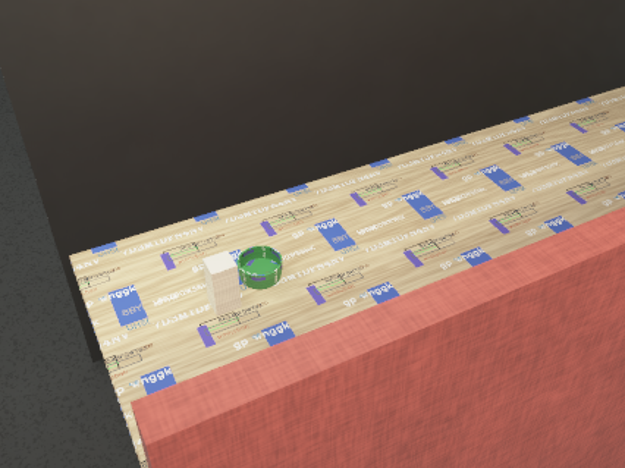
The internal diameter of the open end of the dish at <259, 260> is 60 mm.
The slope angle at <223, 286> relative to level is 90°.
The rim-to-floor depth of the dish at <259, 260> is 22 mm.
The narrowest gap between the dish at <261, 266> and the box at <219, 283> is 19 mm.
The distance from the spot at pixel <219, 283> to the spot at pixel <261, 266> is 113 mm.
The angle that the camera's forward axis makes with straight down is 50°.
